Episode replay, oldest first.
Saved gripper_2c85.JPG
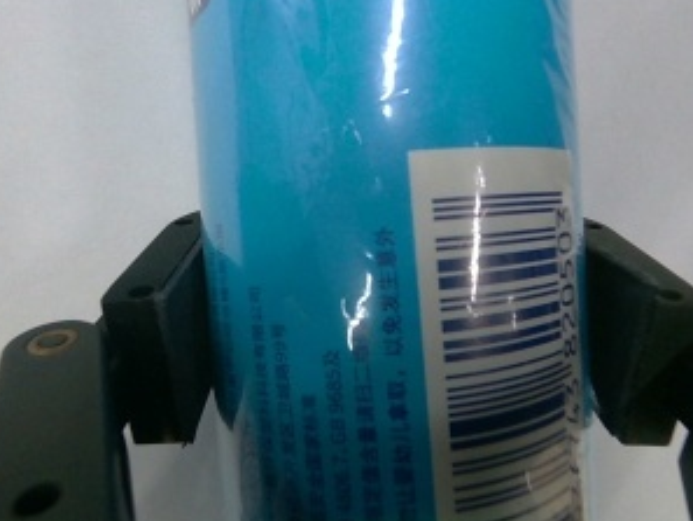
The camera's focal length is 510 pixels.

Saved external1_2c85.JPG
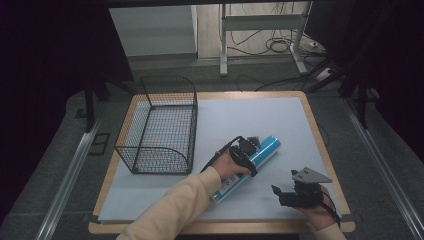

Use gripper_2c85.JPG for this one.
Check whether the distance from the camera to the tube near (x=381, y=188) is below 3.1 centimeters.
No.
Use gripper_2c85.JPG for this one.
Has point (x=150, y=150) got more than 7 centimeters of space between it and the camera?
Yes.
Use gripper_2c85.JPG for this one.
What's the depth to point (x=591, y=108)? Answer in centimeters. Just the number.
11.9
